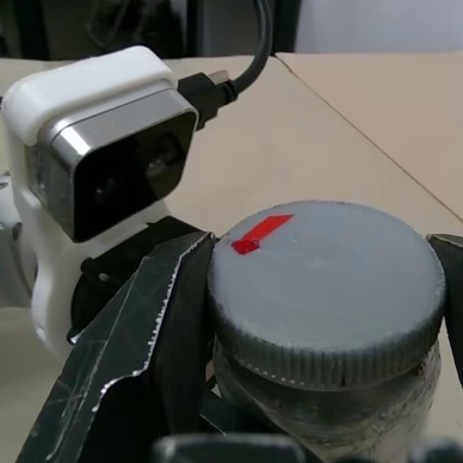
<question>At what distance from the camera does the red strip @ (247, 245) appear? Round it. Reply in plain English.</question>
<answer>It's roughly 10 cm from the lens.</answer>
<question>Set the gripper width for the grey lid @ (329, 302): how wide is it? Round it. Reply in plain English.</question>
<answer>I'd put it at 4 cm.</answer>
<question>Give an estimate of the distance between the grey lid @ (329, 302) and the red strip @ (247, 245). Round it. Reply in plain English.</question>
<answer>Best guess: 2 cm.</answer>
